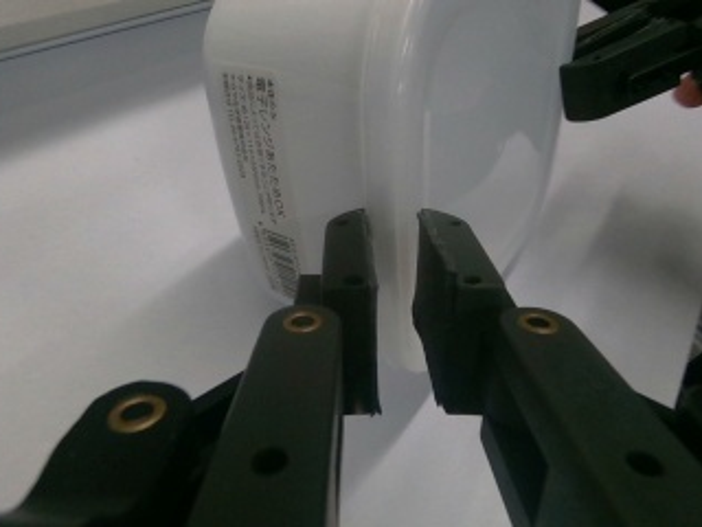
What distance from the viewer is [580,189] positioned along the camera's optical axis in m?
0.28

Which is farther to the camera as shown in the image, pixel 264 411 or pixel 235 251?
pixel 235 251

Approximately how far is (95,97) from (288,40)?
4.98 inches

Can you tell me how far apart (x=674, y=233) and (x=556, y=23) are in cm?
19.0

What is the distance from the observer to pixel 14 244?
6.13 inches

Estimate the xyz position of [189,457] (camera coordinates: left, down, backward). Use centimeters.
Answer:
(2.1, 2.5, -6.2)

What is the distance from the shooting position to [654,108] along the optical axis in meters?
0.37

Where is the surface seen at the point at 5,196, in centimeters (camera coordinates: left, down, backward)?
(11.8, -2.3, -16.3)

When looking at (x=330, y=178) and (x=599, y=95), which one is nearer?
(x=330, y=178)

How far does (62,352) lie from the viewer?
0.469ft

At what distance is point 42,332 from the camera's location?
14.4 cm

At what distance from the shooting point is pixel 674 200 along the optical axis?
304mm

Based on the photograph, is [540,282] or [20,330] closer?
[20,330]

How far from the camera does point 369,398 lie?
8.3 cm

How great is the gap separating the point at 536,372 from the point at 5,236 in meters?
0.17

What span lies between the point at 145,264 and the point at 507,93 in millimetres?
141

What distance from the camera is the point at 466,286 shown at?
0.08 m

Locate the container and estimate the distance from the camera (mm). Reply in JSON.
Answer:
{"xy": [391, 132], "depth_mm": 110}

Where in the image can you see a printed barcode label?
(264, 187)
